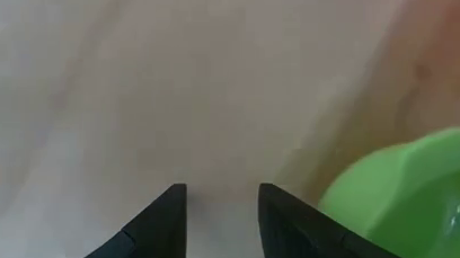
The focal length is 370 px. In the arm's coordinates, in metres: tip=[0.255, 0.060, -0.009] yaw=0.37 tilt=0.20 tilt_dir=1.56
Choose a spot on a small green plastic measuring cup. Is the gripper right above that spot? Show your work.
Small green plastic measuring cup: at (445, 201)
Where the gripper would land: (225, 197)
Gap right in the picture ≈ 0.057 m
Gap up in the picture ≈ 0.004 m
Picture right, in the arm's axes = (cos(yaw), sin(yaw)) = (cos(0.37), sin(0.37)) = (0.932, 0.362)
Picture up, in the arm's axes = (-sin(yaw), cos(yaw)) = (-0.362, 0.932)
Move = gap right × picture right + gap up × picture up = 0.057 × (0.932, 0.362) + 0.004 × (-0.362, 0.932) = (0.052, 0.024) m
Target = tip + move = (0.255, 0.060) + (0.052, 0.024) = (0.307, 0.084) m
Length of the move = √(0.052² + 0.024²) = 0.057 m
Lined up (within 0.02 m)? 0.057 ≥ 0.02, so no
